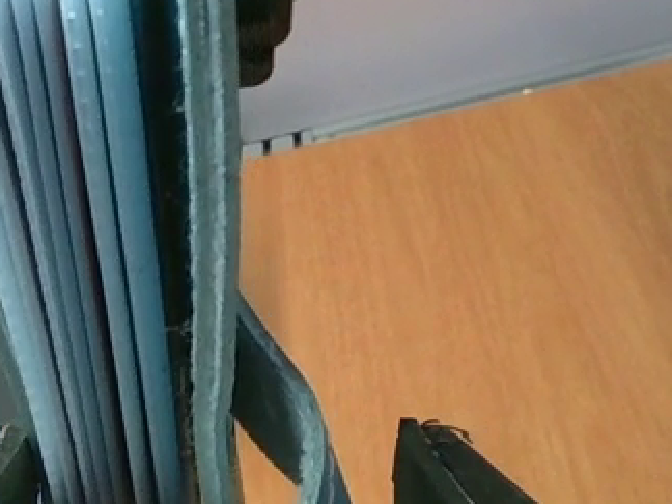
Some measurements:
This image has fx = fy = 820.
Please tell me the depth of the card holder located at (84, 164) as seen from the camera. 67 millimetres
Which is farther away in this picture, the spot at pixel (527, 210) or the spot at pixel (330, 94)? The spot at pixel (330, 94)
Give me the depth of the spot at pixel (621, 285). 561 millimetres
Work out how far the spot at pixel (527, 210) is from the card holder located at (84, 164). 575 millimetres
Which would the camera see as farther away: the spot at pixel (461, 264) or the spot at pixel (579, 420)? The spot at pixel (461, 264)
